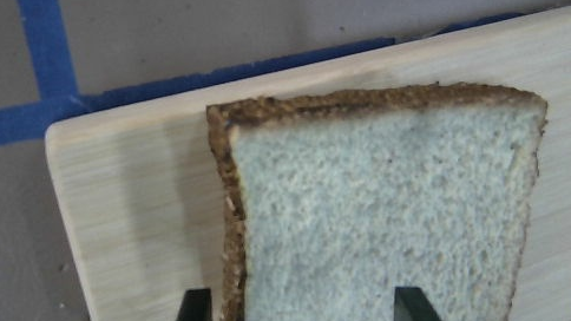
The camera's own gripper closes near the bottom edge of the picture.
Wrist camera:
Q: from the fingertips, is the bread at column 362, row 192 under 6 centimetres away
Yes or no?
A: yes
